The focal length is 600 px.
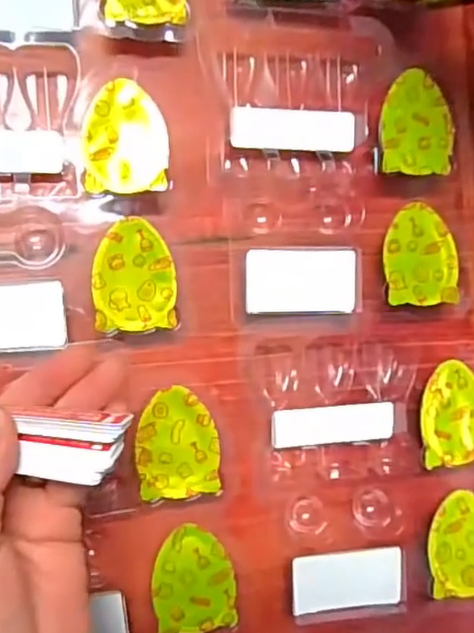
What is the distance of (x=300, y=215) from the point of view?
316mm

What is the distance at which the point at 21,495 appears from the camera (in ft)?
0.727

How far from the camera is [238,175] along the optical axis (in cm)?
31.3

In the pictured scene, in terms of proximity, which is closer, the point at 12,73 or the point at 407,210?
the point at 12,73

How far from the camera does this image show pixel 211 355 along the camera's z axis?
30.2 centimetres

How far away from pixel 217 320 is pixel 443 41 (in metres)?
0.200

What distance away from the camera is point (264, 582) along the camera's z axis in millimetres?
296

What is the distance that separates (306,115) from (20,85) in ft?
0.466

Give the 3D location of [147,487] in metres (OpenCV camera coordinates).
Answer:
(-0.042, 0.080, 0.270)

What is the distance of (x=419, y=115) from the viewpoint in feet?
1.063

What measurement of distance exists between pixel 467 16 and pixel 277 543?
0.301m

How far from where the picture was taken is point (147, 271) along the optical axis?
282 mm

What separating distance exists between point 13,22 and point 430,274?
0.310 metres

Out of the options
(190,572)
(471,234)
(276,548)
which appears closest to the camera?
(190,572)

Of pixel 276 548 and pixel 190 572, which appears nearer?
pixel 190 572

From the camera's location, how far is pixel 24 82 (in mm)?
287

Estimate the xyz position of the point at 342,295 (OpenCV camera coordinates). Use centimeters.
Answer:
(5.1, -0.9, 30.7)

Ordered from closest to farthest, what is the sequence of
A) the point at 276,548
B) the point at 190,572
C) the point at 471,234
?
the point at 190,572 → the point at 276,548 → the point at 471,234

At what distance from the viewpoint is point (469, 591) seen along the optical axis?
306 mm

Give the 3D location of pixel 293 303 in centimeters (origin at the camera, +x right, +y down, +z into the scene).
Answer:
(2.6, -0.5, 30.2)

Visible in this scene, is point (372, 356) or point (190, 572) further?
point (372, 356)

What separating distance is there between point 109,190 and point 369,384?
0.164m

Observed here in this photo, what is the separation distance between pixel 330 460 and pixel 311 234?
116 mm
